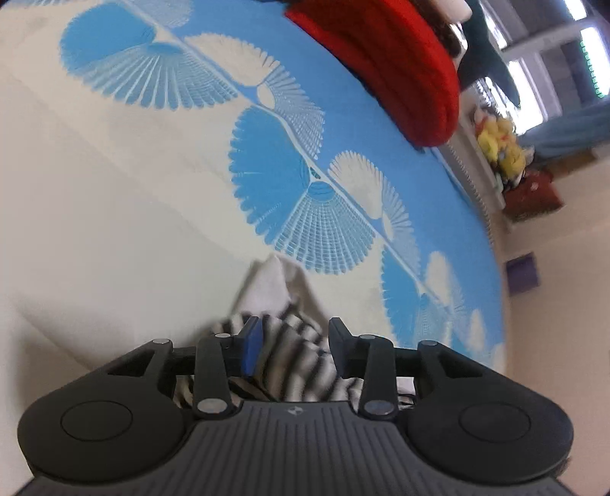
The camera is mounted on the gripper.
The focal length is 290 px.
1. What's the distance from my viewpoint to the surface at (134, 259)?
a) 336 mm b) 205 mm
b)
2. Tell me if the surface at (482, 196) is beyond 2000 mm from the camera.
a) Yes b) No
b)
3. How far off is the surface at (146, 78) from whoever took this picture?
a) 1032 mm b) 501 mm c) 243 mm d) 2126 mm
c)
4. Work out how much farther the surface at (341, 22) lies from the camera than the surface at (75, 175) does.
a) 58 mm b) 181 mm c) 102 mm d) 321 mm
d)
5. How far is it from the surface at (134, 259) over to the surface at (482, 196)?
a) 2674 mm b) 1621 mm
b)
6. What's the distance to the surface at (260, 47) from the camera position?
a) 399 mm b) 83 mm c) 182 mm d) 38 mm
a)
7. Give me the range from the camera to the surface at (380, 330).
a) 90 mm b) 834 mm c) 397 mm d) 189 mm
c)
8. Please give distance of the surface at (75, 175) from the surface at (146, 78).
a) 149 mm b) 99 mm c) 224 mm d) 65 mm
a)
